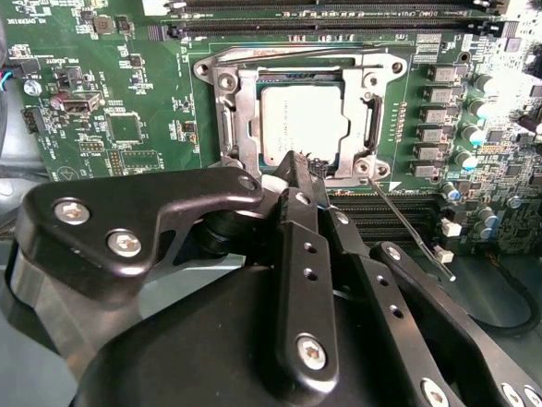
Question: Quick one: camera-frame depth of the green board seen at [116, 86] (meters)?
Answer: 0.181 meters

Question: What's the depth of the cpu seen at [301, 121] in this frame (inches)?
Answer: 7.1 inches

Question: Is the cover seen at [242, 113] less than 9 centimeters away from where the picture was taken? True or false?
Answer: false

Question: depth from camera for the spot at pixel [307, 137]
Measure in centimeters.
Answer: 18.6 centimeters

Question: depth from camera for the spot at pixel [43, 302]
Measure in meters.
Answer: 0.072 meters

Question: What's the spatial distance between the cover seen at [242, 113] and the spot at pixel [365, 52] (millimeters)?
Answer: 65 millimeters

